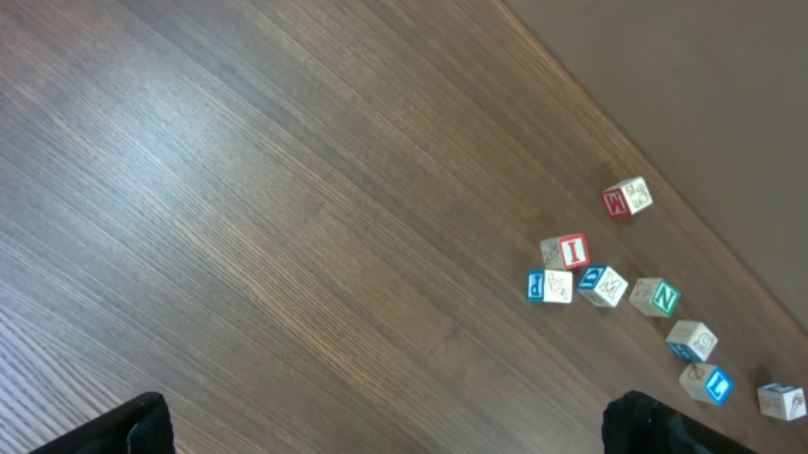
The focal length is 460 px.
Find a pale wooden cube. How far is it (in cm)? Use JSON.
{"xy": [783, 402], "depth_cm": 49.7}
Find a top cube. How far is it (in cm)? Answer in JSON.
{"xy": [626, 197], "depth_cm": 45.9}
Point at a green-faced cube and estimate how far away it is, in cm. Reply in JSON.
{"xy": [654, 297], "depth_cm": 46.0}
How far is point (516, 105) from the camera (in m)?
0.47
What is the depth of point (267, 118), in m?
0.40
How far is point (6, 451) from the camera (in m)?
0.33
